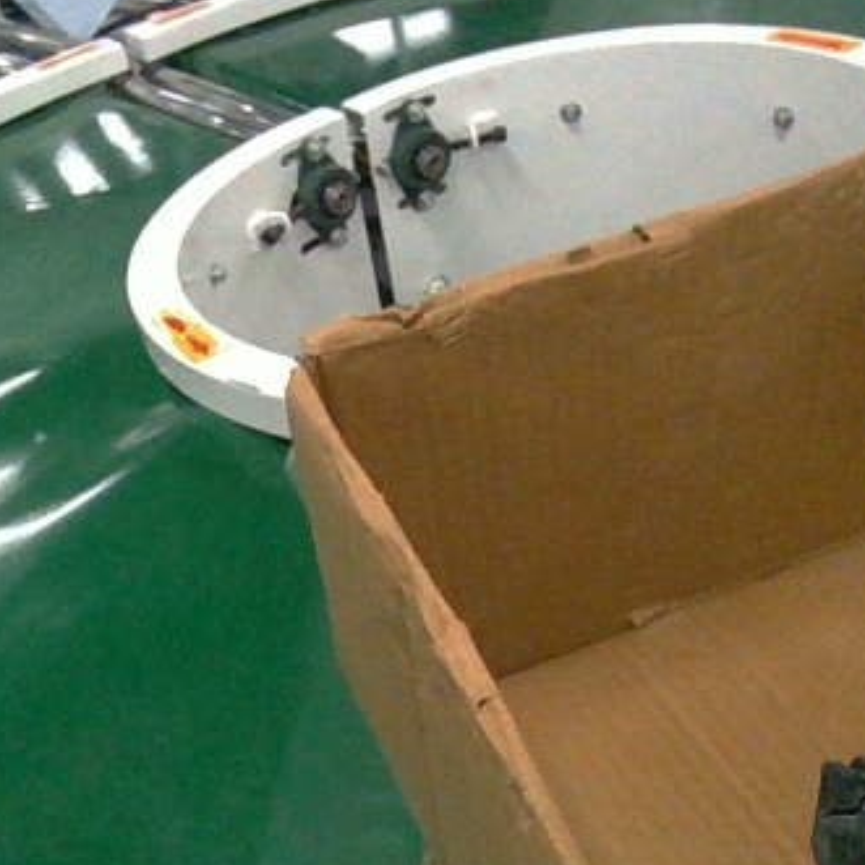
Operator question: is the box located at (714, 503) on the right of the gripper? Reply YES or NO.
YES.
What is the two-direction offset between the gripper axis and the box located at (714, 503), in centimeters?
Right 17.0 centimeters / down 13.6 centimeters.
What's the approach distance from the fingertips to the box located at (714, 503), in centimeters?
32.7 centimeters.
